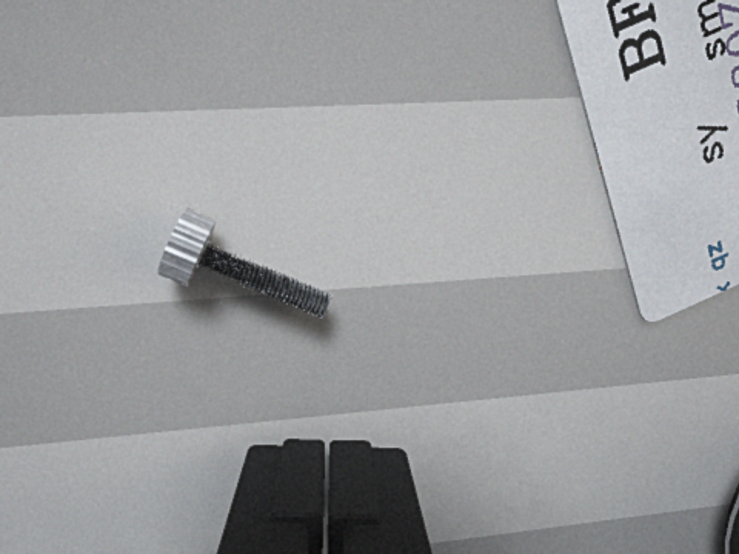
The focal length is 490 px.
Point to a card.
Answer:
[702, 136]

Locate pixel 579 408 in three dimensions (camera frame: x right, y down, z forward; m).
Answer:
(0.044, 0.028, 0.109)

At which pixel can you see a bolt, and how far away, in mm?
[196, 248], 74 mm

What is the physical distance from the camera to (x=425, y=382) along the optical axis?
10.0 cm

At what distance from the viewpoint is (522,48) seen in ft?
0.295

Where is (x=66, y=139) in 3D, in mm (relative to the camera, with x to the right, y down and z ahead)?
(-50, -23, 78)

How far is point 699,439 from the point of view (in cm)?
11.7

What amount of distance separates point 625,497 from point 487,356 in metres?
0.050

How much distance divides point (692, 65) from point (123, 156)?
103 millimetres

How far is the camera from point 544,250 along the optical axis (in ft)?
0.326

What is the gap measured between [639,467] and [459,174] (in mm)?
78

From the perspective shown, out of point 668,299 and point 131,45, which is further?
point 668,299

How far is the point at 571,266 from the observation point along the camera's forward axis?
0.101 m

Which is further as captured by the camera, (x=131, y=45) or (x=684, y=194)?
(x=684, y=194)

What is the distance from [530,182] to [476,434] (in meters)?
0.052

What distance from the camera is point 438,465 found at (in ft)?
0.344

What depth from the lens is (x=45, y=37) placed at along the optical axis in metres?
0.074

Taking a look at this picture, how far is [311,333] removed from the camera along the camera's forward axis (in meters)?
0.093
